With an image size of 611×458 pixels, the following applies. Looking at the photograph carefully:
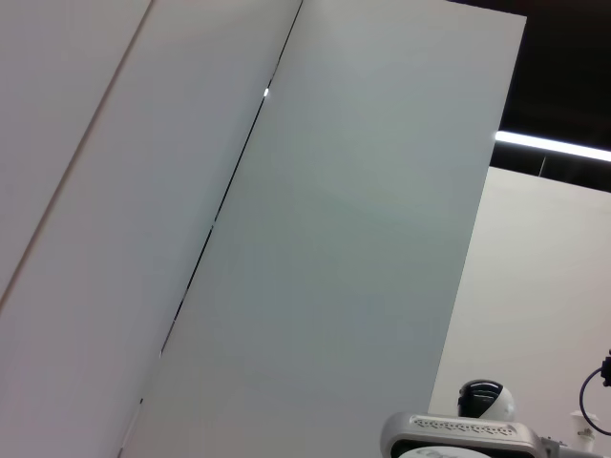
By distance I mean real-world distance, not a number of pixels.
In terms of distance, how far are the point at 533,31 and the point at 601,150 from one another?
39.59 inches

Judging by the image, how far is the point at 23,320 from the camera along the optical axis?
20.99 inches

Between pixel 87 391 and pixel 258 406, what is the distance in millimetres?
252

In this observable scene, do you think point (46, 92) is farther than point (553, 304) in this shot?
No

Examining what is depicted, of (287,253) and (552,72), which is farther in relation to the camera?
(552,72)

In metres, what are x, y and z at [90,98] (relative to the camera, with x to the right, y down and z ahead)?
(-0.192, -0.123, 0.540)

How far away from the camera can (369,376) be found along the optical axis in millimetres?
841

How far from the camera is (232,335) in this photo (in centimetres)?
87.7

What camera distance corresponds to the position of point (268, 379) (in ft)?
2.793

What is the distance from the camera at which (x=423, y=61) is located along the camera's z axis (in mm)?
1012

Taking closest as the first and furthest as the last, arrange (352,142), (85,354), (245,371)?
(85,354), (245,371), (352,142)

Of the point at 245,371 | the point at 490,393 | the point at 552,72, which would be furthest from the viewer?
the point at 552,72

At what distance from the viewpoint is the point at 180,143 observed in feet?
2.436

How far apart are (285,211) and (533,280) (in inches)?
89.95

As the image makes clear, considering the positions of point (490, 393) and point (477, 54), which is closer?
point (477, 54)

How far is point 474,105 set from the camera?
973 mm

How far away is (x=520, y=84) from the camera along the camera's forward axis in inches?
138.59

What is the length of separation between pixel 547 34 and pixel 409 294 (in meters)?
2.784

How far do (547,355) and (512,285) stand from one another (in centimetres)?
36.1

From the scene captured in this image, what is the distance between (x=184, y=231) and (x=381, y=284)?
11.98 inches

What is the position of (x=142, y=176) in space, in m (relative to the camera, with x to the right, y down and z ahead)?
(-0.180, -0.063, 0.671)

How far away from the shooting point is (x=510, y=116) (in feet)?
12.467

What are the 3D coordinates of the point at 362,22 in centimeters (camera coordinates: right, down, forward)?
(11.4, -37.8, 105.6)
